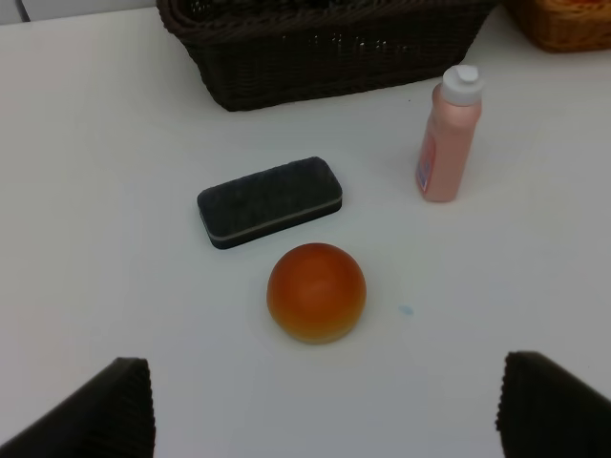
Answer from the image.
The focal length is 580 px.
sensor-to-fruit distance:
37.7 cm
